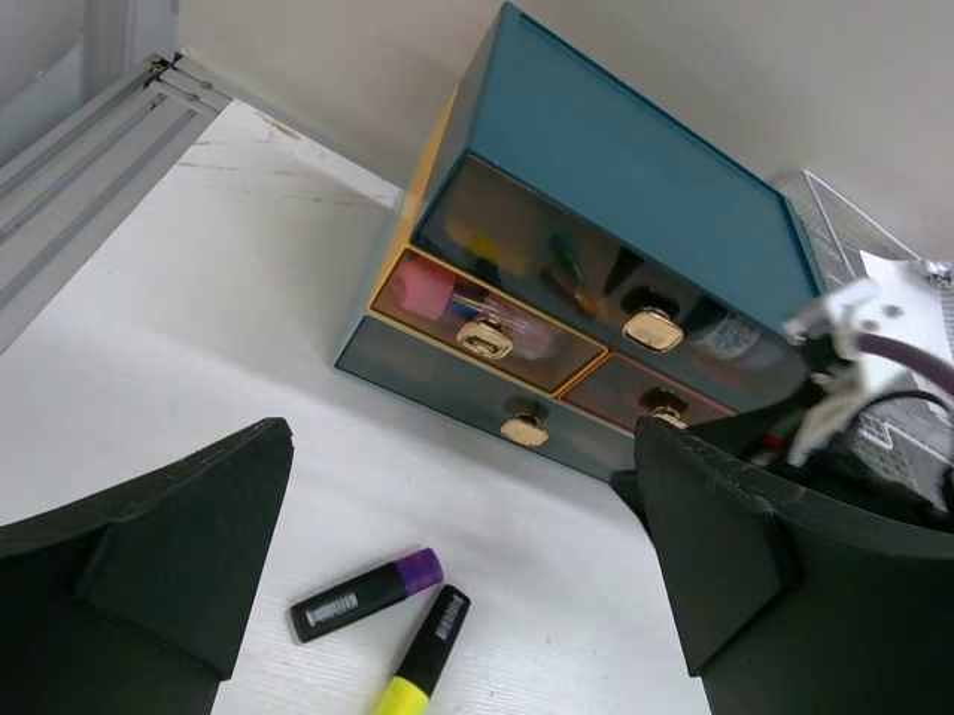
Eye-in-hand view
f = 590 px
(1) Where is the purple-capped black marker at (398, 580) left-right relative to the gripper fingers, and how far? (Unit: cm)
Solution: 5.0 left
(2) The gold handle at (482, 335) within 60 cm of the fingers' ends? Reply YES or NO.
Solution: YES
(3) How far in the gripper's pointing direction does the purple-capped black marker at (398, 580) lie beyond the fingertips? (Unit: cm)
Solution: 5.4
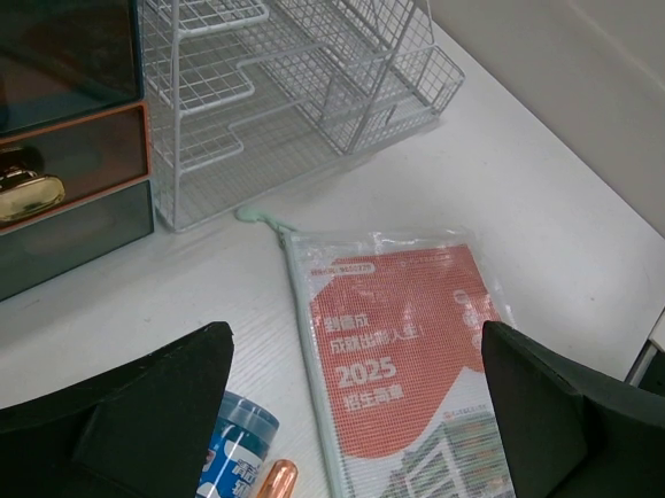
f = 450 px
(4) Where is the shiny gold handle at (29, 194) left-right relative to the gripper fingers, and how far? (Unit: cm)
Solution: 19.2 left
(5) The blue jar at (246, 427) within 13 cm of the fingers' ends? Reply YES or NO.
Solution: NO
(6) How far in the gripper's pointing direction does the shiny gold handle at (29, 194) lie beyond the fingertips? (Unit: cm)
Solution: 12.1
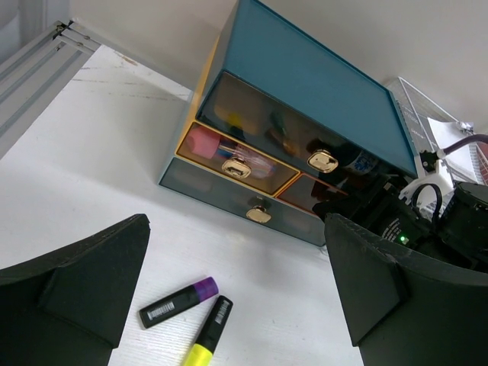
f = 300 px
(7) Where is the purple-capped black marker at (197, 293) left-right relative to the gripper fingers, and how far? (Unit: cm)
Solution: 5.9 left
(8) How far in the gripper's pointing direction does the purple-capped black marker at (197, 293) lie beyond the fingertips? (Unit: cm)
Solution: 5.7
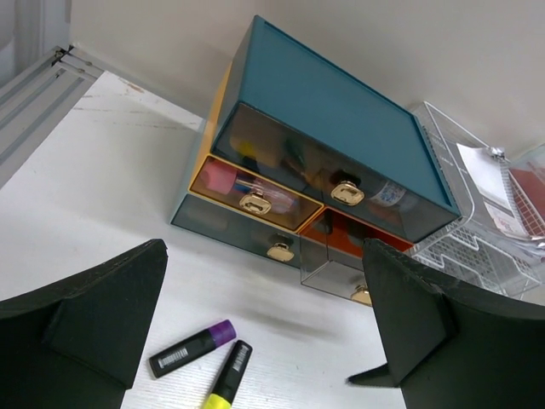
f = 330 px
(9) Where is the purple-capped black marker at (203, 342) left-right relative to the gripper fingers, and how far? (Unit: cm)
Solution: 7.9 left
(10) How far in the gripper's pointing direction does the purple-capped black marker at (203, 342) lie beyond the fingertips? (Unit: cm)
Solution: 4.3
